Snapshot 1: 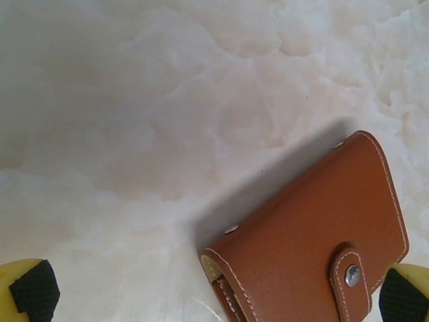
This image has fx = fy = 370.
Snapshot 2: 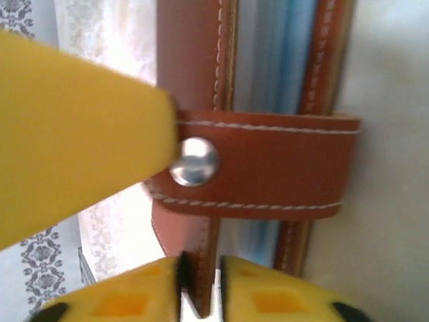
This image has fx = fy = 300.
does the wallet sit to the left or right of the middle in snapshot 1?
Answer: Right.
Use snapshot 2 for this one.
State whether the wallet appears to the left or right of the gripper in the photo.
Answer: Right.
